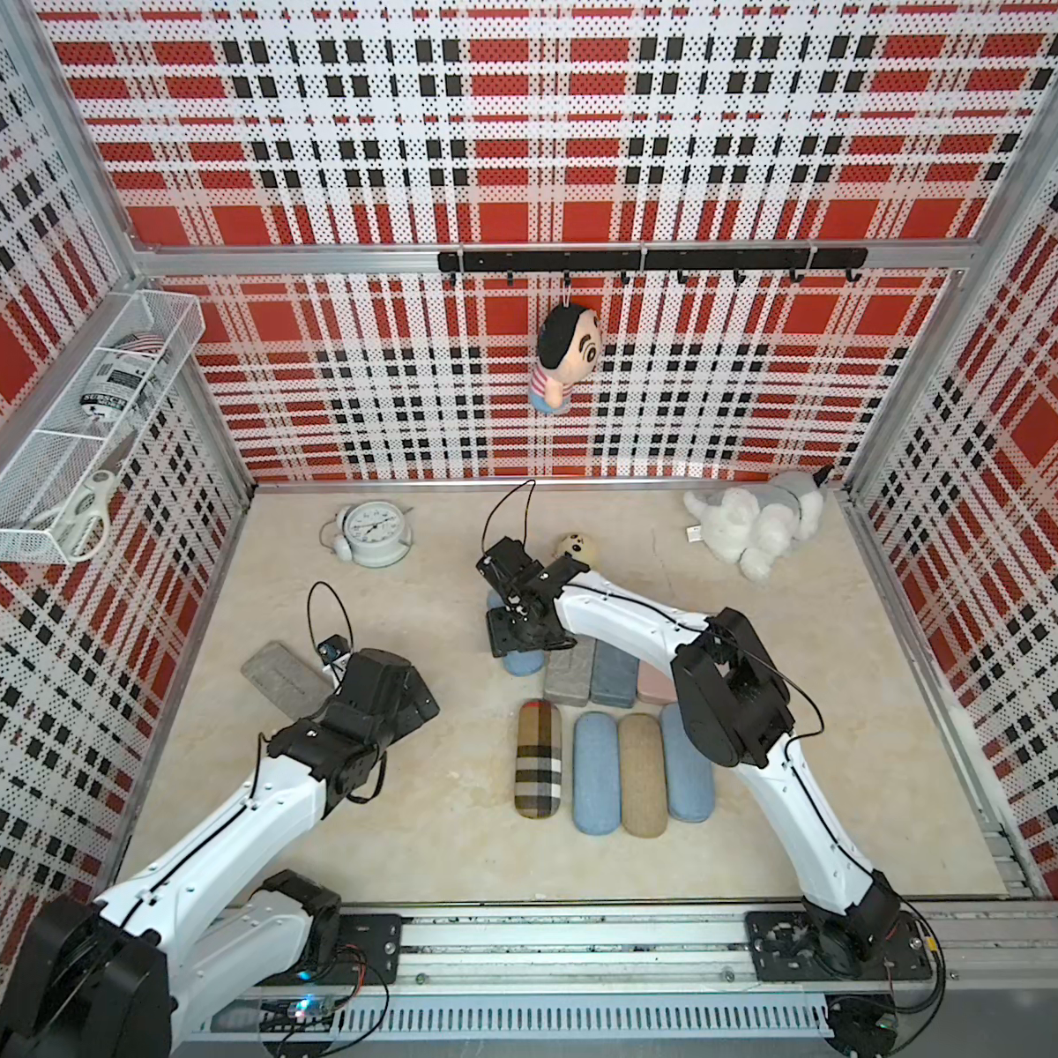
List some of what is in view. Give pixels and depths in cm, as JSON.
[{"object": "grey marble teal-lined case", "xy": [290, 679], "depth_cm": 94.6}, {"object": "cartoon boy doll", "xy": [569, 332], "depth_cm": 92.1}, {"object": "white alarm clock", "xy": [363, 532], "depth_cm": 111.0}, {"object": "white plush toy", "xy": [752, 527], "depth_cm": 105.7}, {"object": "white scissors", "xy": [83, 519], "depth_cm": 68.2}]
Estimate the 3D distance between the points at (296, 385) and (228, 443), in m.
0.187
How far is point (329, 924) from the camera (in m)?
0.662
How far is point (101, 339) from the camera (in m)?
0.817
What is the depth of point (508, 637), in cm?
90.9
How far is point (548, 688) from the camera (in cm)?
94.0
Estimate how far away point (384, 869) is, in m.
0.813
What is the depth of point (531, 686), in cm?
96.5
